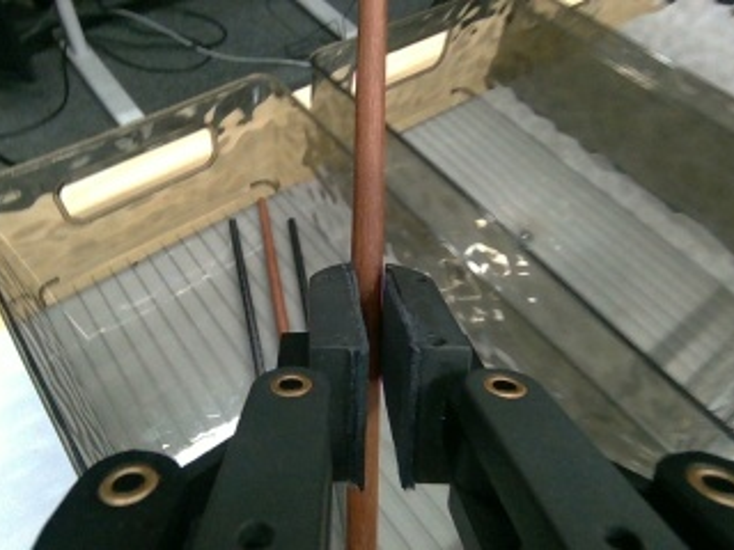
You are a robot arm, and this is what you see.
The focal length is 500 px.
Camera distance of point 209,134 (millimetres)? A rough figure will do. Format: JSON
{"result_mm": 255}
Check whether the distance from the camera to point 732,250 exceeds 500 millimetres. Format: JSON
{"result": false}
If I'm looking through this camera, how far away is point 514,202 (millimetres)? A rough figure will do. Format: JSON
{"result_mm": 329}
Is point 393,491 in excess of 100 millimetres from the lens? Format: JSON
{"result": true}
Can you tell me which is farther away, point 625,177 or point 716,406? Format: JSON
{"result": "point 625,177"}
